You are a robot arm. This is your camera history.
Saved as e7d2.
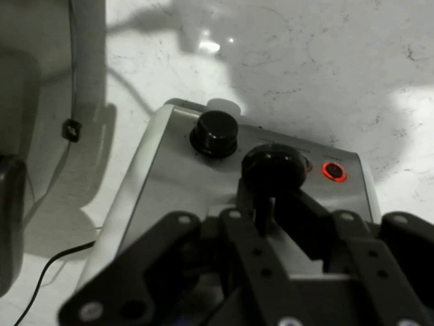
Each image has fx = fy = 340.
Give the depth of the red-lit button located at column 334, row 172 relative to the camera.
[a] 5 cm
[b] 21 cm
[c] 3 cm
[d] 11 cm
b
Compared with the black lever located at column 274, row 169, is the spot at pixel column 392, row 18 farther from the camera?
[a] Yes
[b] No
a
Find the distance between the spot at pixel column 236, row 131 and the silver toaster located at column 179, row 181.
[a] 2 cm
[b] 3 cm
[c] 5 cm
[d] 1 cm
c
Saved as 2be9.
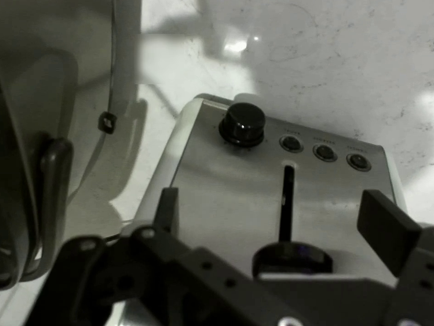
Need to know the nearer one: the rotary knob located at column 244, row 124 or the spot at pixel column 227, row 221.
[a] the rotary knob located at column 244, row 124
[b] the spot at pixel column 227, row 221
b
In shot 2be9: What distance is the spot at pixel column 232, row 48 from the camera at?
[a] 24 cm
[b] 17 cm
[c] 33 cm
a
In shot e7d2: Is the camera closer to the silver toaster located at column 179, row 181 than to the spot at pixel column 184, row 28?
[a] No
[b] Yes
b
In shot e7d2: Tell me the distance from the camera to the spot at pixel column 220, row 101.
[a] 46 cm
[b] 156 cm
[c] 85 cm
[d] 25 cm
d
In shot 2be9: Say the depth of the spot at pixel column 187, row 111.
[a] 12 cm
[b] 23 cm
b
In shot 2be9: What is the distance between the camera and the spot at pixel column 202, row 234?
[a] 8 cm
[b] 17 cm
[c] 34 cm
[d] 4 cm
b
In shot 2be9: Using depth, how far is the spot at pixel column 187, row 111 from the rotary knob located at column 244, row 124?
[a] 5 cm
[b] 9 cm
a
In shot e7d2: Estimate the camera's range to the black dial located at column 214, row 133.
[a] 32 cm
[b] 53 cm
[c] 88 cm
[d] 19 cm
d
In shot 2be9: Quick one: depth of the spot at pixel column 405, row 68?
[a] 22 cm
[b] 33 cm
a
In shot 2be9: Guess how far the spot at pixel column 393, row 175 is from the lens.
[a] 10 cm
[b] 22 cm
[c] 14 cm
b
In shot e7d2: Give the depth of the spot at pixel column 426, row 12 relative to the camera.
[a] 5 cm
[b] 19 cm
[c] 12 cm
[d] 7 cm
b
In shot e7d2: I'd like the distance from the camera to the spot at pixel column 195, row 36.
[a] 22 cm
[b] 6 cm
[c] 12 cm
a
